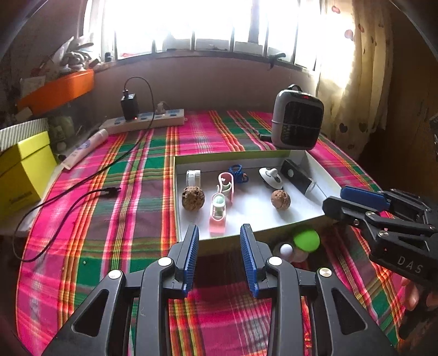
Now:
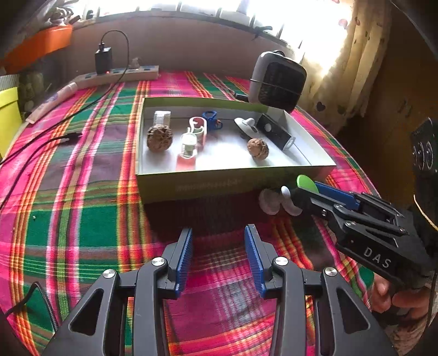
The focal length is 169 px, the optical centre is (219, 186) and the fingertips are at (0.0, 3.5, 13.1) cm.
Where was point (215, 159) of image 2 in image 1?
[242, 216]
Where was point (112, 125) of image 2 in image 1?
[147, 180]
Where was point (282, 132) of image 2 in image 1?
[303, 177]
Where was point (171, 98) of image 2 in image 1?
[200, 154]
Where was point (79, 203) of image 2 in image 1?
[127, 255]
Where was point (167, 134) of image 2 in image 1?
[199, 196]
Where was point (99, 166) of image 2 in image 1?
[141, 222]
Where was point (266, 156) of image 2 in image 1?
[288, 206]
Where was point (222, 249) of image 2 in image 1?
[246, 293]
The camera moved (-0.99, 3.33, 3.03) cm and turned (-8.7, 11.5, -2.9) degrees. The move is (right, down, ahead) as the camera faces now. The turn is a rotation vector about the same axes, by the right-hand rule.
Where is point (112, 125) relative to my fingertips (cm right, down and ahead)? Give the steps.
Match in image 1: (147, 180)
Lens distortion: too large to triangulate
Estimated depth: about 19.1 cm
Right of the camera: about -15.0 cm
Down from the camera: about -8.6 cm
Offset = (right, down, depth) - fingertips = (-15.0, -8.6, 19.1) - (0.0, 3.5, 13.1) = (-15.0, -12.1, 6.0) cm
Would closing now pinch that exact spot? no
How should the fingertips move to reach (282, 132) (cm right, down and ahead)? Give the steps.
Match in image 1: (303, 177)
Lens distortion: too large to triangulate
Estimated depth: about 22.9 cm
Right of the camera: about 9.3 cm
Down from the camera: about -7.9 cm
Offset = (right, down, depth) - fingertips = (9.3, -7.9, 22.9) - (0.0, 3.5, 13.1) = (9.3, -11.4, 9.8) cm
Would closing now pinch that exact spot? no
